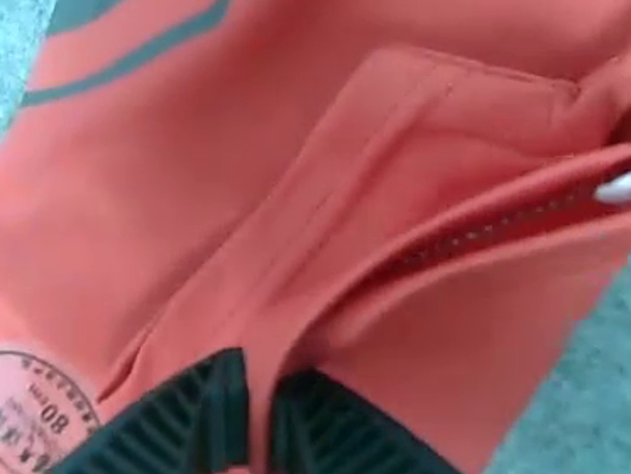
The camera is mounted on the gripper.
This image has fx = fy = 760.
the round label at (24,410) camera distance ... 16.0 cm
the point at (183,418) z distance from camera ... 11.1 cm
estimated depth of the point at (400,300) ... 13.2 cm
depth of the point at (337,122) ... 14.1 cm
the point at (73,224) distance from lens ... 15.3 cm
farther of the point at (195,38) and the point at (438,268) ... the point at (195,38)
depth of the point at (454,46) ... 13.9 cm
